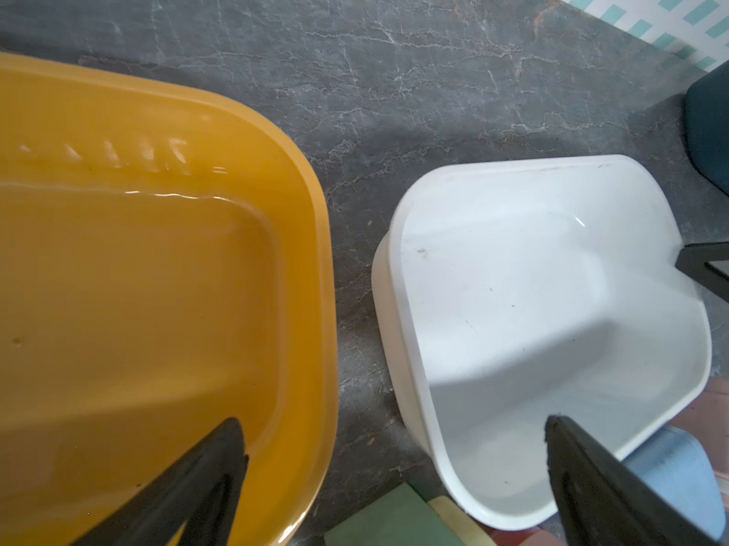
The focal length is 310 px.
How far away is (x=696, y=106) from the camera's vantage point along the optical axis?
1.202 feet

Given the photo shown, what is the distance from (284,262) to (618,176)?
25.1 cm

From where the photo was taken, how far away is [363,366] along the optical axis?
0.188 meters

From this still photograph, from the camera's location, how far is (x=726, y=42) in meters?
0.401

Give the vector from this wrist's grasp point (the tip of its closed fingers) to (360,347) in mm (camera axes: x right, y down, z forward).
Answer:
(-10, -5, 94)

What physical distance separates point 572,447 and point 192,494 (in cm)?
9.6

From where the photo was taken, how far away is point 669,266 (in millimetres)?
216

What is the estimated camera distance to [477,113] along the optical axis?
0.837 ft

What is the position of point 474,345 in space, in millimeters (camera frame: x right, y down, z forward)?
(77, 47, 208)

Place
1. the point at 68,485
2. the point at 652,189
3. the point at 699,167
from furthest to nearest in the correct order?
the point at 699,167, the point at 652,189, the point at 68,485

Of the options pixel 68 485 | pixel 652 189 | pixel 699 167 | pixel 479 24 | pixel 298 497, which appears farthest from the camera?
pixel 699 167

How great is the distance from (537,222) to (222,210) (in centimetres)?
23.4

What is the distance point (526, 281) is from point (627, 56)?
364 millimetres

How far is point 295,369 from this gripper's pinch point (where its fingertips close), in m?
0.080

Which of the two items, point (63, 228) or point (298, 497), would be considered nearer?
point (298, 497)

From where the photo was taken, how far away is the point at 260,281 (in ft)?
0.577

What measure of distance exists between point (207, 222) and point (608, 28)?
20.18 inches

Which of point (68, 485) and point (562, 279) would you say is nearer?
point (68, 485)

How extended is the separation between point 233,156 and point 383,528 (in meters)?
0.181

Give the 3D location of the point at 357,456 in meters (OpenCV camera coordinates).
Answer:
(-0.003, 0.098, 0.179)

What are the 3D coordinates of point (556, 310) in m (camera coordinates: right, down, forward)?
(0.157, 0.029, 0.237)

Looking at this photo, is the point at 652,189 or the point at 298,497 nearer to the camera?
the point at 298,497

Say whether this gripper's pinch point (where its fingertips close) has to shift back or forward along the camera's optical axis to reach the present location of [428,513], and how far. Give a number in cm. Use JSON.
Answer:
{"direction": "forward", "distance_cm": 4.9}

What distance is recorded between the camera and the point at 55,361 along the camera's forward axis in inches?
5.74

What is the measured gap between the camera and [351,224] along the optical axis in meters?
0.202

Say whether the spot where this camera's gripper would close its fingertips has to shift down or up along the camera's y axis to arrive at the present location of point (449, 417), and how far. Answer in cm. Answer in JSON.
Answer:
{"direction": "down", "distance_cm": 3.7}

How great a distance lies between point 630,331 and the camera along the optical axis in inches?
9.18
